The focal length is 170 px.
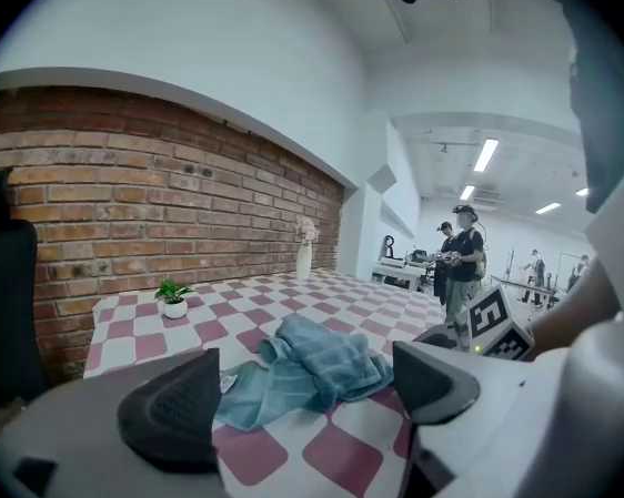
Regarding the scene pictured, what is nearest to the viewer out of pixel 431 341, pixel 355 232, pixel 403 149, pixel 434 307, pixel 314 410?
pixel 314 410

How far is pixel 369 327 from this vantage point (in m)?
0.43

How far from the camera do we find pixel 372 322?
470mm

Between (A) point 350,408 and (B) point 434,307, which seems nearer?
(A) point 350,408

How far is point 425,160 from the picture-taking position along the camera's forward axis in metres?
3.19

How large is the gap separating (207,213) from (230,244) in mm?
168

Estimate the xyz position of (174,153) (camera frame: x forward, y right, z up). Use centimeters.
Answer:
(46.4, -48.9, 35.6)

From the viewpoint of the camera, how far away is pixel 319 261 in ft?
4.14

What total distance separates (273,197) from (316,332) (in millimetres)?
746

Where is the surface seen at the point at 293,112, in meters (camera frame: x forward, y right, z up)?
(0.693, -0.085, 0.663)

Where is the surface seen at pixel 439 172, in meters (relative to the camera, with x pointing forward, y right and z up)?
(3.504, 3.199, 1.996)

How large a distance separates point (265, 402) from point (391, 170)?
158.3 cm

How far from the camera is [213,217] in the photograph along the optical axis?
0.62 m

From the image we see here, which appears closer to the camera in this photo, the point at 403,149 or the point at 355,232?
the point at 355,232

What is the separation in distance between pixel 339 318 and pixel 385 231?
249.8cm

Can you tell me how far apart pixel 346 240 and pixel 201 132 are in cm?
120.6

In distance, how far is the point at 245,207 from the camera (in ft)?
2.42

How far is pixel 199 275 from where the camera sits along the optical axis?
1.957 feet

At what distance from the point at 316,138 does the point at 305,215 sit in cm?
46.8

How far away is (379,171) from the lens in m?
1.24

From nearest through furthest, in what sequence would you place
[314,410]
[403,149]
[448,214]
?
[314,410], [403,149], [448,214]

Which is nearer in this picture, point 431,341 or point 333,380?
point 333,380

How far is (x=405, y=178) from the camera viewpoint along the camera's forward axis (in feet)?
9.72
